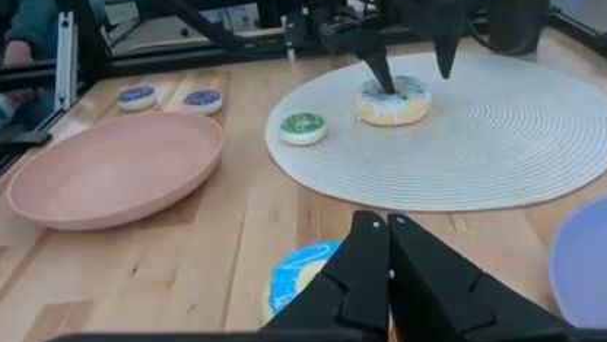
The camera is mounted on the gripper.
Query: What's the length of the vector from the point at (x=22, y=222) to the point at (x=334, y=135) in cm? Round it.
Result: Close to 30 centimeters.
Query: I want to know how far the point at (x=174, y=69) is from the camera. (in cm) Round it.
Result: Close to 76 centimeters.
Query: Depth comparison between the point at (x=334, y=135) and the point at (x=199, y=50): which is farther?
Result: It would be the point at (x=199, y=50).
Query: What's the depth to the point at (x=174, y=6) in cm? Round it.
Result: I'd say 71 centimeters.
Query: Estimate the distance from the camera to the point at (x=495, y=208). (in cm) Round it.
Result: I'd estimate 36 centimeters.
